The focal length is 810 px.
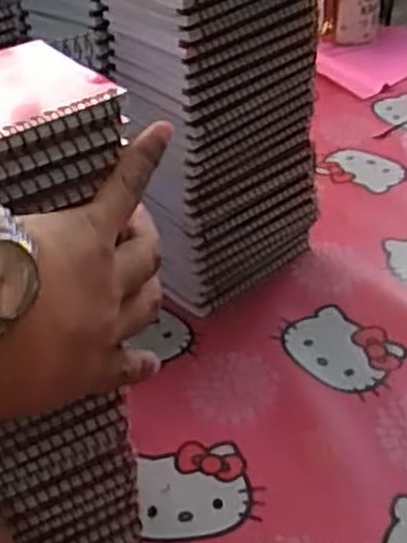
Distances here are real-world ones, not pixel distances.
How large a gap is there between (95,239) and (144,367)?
0.11m

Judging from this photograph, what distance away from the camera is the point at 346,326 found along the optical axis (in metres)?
0.65

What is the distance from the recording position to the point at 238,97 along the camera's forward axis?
1.886 ft

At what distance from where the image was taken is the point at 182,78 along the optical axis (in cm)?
53.7

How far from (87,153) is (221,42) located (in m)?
0.23

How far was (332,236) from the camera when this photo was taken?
736 millimetres

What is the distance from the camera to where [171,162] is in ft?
1.88

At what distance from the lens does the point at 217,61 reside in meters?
0.55

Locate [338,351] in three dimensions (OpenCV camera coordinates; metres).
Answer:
(0.097, 0.056, 0.631)

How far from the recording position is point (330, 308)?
0.67 m

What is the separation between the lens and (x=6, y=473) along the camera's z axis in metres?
0.42

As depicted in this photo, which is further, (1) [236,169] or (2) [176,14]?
(1) [236,169]

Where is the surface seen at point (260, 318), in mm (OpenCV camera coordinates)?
(43, 35, 659)

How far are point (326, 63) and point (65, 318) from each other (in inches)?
30.24

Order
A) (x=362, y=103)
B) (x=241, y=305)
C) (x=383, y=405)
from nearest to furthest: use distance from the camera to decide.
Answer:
(x=383, y=405) → (x=241, y=305) → (x=362, y=103)

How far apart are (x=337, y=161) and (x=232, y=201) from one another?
0.24 m

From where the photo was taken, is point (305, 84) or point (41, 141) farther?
point (305, 84)

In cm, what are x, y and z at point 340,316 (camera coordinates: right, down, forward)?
(10.4, 3.2, 66.4)

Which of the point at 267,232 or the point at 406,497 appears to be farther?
the point at 267,232

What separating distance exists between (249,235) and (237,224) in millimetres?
20

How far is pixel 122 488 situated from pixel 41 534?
5.0 cm

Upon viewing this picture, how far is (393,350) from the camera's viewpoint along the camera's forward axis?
63.1cm

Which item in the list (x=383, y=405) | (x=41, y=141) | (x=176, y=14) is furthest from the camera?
(x=383, y=405)
